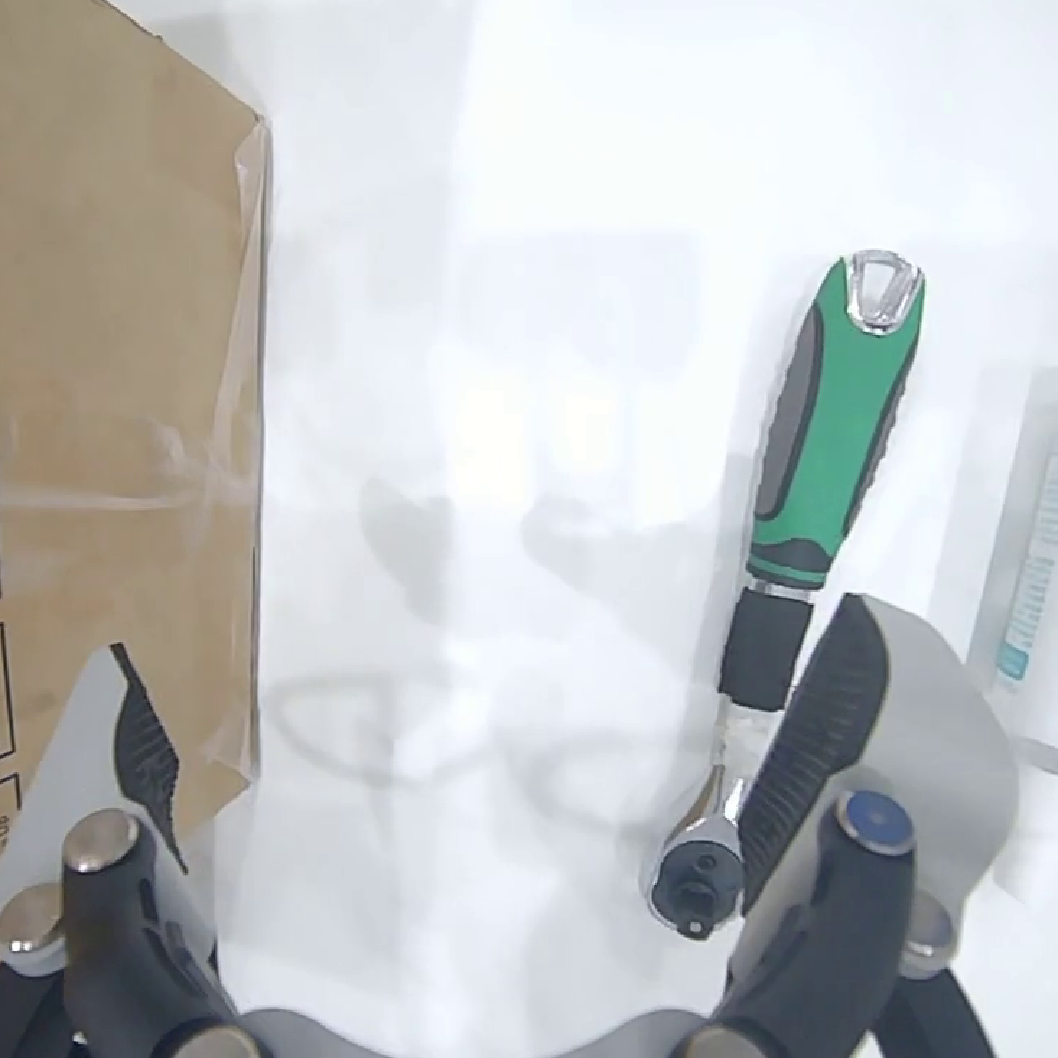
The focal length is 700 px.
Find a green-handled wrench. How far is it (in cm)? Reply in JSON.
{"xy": [855, 345], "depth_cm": 17.1}
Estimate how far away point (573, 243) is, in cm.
20.7
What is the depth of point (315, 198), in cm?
22.4
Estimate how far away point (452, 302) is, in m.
0.220
